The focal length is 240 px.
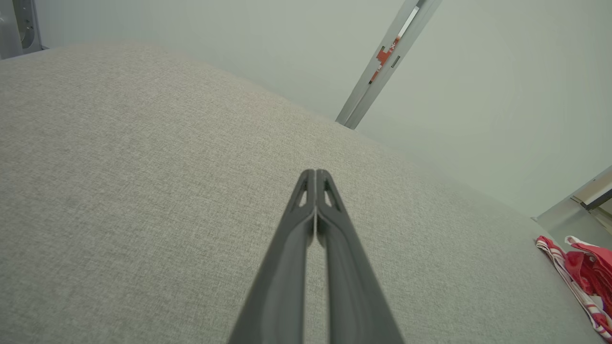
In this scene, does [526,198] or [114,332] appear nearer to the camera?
[114,332]

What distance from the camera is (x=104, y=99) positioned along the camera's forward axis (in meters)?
0.239

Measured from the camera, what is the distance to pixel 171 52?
0.403 metres

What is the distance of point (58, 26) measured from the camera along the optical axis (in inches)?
26.27

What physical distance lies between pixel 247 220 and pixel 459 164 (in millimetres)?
897

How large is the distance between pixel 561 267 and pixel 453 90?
1.687 feet

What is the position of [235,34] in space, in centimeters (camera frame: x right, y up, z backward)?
(-19.9, 36.8, -65.7)

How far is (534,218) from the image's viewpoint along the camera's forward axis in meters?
0.974

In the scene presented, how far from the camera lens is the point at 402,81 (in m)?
0.696

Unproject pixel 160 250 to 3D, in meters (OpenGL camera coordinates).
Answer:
(-0.101, -0.061, -0.160)

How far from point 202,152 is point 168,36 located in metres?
0.641

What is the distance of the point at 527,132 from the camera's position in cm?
75.6

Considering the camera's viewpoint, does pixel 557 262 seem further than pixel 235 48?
No

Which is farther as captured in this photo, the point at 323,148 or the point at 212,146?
the point at 323,148

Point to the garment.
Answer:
(586, 272)

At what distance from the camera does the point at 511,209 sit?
0.548 m

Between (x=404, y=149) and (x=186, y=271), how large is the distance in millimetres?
812

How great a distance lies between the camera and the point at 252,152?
0.879 ft
